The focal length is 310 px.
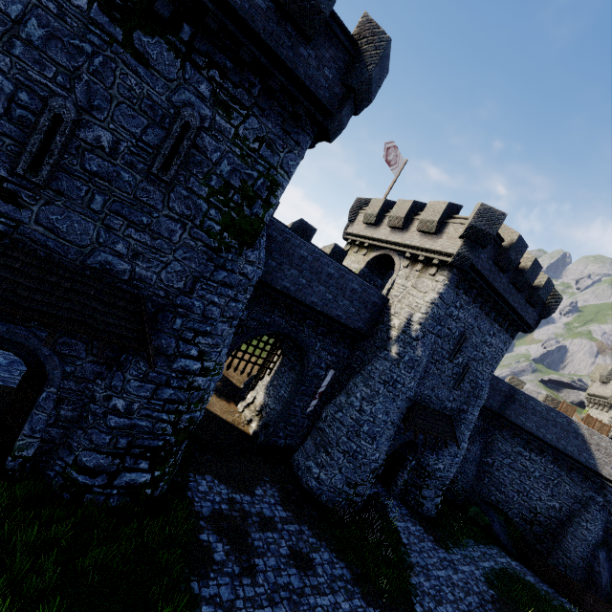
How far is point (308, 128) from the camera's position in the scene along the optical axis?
10.0 meters

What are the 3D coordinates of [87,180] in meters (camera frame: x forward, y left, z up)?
(7.85, 5.60, 3.22)

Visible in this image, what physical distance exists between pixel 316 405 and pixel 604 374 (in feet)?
93.8

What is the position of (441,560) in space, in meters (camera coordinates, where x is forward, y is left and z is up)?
(16.23, -7.18, -13.52)

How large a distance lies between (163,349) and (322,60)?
10.0 m

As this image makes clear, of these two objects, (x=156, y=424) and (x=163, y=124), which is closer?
(x=163, y=124)

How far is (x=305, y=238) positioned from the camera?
1842 centimetres

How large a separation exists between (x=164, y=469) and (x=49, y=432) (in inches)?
147

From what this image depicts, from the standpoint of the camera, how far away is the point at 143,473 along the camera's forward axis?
10227mm

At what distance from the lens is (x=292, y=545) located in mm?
12078

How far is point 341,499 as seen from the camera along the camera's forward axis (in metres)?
15.7

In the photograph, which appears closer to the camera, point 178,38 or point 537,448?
point 178,38

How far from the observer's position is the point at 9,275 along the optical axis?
728 cm

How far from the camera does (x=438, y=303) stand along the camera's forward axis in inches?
636

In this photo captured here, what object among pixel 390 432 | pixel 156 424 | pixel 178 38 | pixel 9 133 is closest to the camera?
pixel 9 133

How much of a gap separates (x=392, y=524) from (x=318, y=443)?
6038 mm

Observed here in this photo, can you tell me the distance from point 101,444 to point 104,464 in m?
0.72

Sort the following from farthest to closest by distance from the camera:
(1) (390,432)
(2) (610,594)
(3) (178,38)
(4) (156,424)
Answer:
(2) (610,594), (1) (390,432), (4) (156,424), (3) (178,38)

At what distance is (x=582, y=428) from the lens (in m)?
23.2

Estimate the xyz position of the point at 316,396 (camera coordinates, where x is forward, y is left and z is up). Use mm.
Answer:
(17328, -569, -5117)

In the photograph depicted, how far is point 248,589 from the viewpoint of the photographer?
9.59 meters

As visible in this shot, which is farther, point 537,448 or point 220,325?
point 537,448

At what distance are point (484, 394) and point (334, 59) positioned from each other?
2138cm
